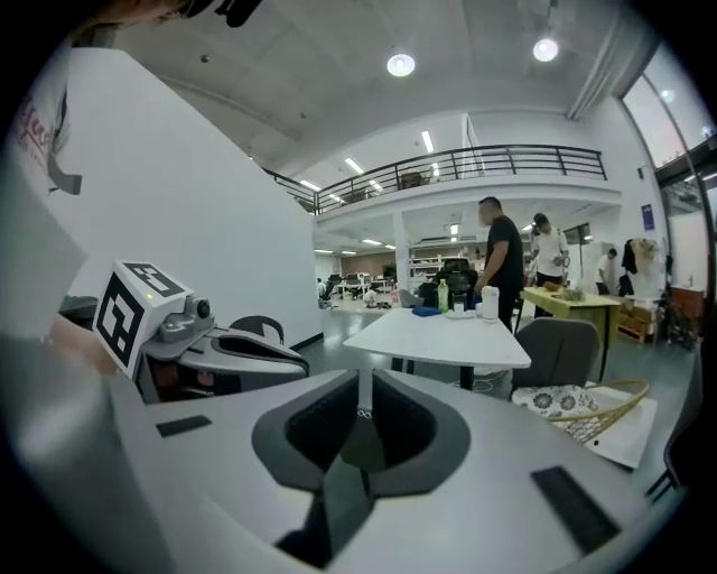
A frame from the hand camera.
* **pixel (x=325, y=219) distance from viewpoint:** 451 centimetres
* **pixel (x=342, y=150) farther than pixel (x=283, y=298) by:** 221 centimetres
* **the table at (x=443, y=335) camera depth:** 68 centimetres
